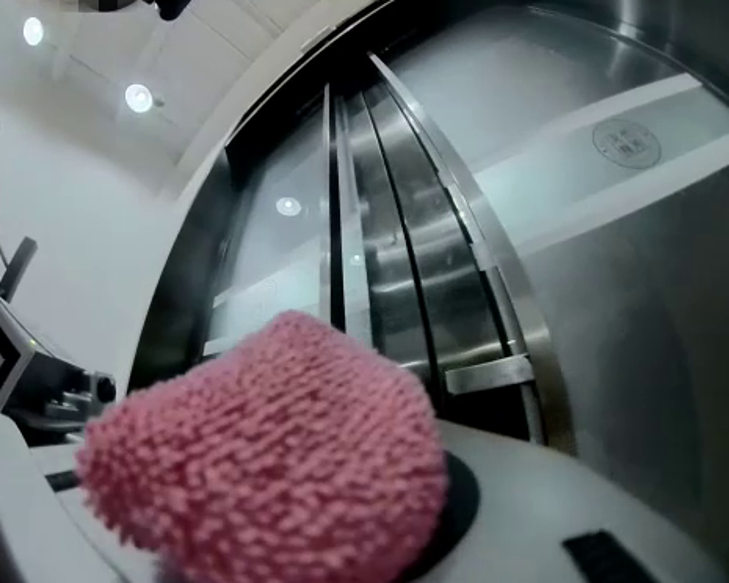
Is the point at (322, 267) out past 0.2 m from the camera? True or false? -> true
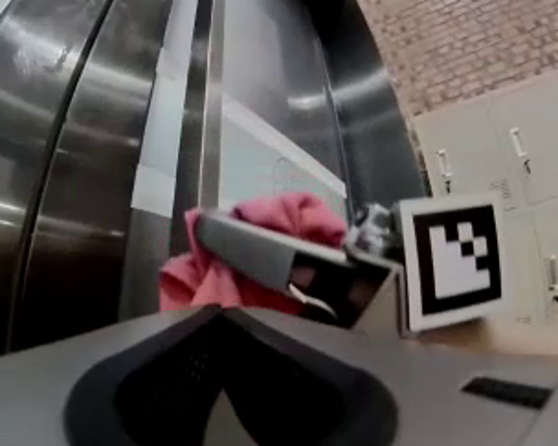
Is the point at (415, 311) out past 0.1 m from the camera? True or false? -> true
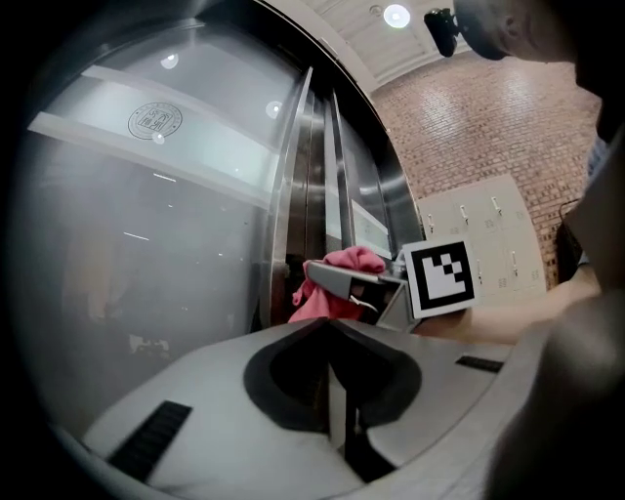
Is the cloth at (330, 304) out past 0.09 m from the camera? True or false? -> true
